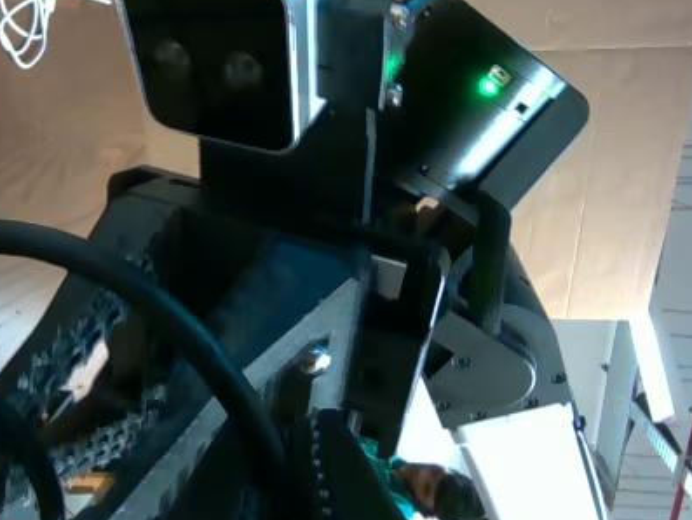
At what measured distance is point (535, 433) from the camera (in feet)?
0.806

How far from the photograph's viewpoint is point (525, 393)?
0.233 m

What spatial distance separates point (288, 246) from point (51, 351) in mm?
58

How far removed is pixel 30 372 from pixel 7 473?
0.065 ft

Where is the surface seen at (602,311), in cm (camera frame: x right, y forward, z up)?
(42.8, 100.8, -8.6)

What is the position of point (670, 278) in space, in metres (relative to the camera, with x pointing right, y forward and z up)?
(1.988, 3.727, -0.109)

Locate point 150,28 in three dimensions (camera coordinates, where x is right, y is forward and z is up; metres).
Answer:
(-0.042, 0.117, 0.050)

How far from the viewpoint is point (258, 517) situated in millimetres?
74

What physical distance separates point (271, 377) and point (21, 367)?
0.159 ft

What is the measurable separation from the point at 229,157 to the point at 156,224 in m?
0.029

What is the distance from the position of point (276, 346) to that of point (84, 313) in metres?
0.040

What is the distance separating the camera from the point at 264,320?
0.387ft

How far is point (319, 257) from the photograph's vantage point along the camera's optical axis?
0.445 feet

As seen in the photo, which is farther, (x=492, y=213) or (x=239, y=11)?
(x=492, y=213)

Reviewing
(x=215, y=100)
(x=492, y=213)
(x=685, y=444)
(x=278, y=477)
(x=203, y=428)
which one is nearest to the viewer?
(x=278, y=477)

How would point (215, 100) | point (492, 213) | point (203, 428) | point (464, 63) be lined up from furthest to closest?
point (492, 213) > point (464, 63) > point (215, 100) > point (203, 428)

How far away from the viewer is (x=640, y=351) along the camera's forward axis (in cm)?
382.1

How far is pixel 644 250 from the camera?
962 millimetres

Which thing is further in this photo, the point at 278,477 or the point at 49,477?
the point at 49,477

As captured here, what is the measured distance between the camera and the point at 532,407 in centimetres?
23.9

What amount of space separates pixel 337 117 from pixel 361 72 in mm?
15

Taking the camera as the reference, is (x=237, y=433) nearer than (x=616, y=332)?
Yes

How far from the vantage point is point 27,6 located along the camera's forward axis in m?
0.500
